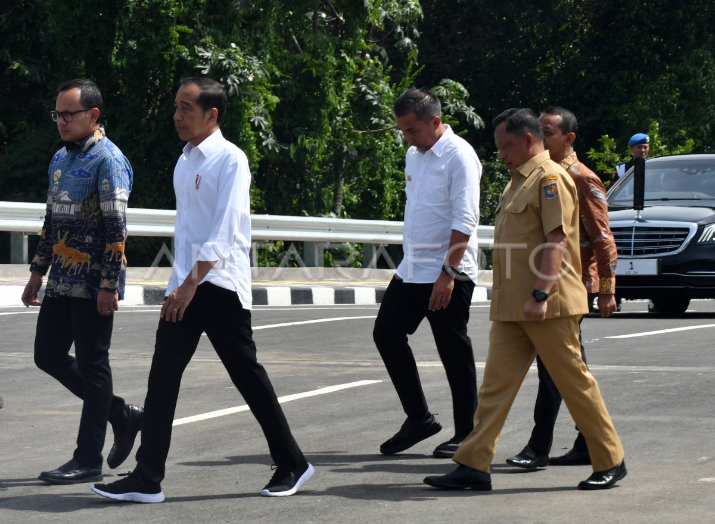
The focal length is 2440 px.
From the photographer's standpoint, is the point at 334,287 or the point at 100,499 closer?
the point at 100,499

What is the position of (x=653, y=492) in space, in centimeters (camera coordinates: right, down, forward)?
(126, 98, 1036)

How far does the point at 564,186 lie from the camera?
10.5 meters

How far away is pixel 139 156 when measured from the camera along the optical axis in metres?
41.4

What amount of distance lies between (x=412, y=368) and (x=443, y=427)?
1.15 meters

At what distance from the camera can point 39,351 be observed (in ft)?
36.7

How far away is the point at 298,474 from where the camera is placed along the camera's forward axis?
10.4 meters

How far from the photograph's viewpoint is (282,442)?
10.3 meters

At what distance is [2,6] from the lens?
44.7 metres

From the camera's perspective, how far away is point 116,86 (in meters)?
42.1

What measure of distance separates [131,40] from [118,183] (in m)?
28.7

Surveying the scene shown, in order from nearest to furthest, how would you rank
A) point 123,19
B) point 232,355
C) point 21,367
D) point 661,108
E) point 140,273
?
point 232,355
point 21,367
point 140,273
point 123,19
point 661,108

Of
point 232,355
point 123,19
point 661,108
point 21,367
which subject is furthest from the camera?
point 661,108

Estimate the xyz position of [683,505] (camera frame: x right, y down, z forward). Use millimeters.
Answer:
(1315, 985, 9851)

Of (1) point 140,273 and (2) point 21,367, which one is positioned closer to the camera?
(2) point 21,367

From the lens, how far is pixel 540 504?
33.0 ft

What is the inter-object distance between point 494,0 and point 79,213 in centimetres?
5136

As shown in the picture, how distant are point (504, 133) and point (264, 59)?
2944cm

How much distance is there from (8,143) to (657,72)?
18570 millimetres

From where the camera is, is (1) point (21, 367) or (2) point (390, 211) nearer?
(1) point (21, 367)

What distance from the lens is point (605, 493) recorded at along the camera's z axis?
10372mm

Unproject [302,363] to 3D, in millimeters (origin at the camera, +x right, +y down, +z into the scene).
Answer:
(-412, 768, 18433)

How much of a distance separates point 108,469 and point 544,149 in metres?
2.56
